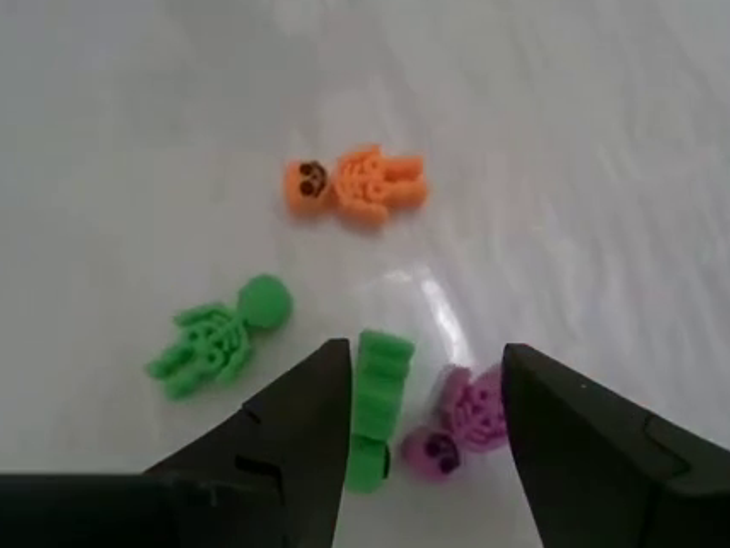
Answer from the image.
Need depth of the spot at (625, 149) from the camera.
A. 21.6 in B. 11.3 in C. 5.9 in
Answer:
C.
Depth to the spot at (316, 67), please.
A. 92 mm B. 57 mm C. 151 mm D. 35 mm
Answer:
C.
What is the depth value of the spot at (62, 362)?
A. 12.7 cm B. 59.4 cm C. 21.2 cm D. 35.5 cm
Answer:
A.
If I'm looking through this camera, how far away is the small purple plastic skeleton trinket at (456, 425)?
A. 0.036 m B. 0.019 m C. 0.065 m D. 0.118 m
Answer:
D.
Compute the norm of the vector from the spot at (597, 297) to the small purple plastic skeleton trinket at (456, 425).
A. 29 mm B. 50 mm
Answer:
B.
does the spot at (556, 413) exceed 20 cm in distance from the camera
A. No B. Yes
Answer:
A.
